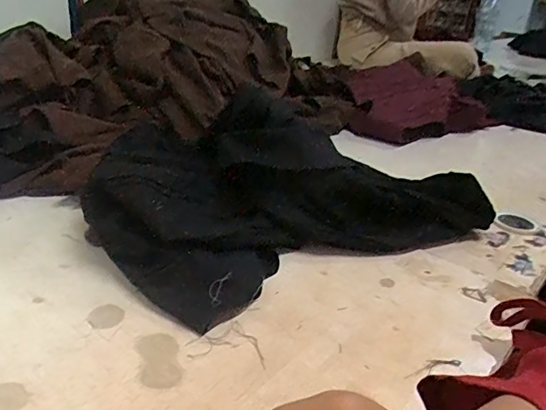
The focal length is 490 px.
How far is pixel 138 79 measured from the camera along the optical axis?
3.202 ft

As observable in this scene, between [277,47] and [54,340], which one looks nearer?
[54,340]

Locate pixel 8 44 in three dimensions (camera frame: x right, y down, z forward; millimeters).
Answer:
(-477, -289, 880)

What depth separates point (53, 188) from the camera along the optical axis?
2.489 ft

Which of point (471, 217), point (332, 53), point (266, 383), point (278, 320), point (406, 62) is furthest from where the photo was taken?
point (332, 53)

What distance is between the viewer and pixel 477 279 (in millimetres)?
643

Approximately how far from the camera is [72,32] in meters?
1.24

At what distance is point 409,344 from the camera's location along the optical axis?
0.52m

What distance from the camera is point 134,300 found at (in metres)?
0.54

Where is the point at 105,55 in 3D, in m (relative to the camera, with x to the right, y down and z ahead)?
(-0.345, -0.307, 1.005)

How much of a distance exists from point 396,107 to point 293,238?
633 mm

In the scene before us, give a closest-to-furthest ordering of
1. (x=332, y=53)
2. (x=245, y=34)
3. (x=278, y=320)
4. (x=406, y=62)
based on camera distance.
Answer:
(x=278, y=320) → (x=245, y=34) → (x=406, y=62) → (x=332, y=53)

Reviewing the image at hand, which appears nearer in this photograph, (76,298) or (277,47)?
(76,298)

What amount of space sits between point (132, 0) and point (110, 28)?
77 mm

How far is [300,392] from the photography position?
0.45 metres

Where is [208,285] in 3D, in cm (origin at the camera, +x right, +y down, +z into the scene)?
(-7.1, 8.9, 53.8)

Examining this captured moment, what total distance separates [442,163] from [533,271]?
420mm

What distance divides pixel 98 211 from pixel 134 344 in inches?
6.49

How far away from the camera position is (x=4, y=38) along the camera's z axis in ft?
2.91

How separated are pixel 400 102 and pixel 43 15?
35.02 inches

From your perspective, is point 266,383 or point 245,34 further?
point 245,34

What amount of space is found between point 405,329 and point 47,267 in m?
0.42

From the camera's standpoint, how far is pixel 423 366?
48.3 cm
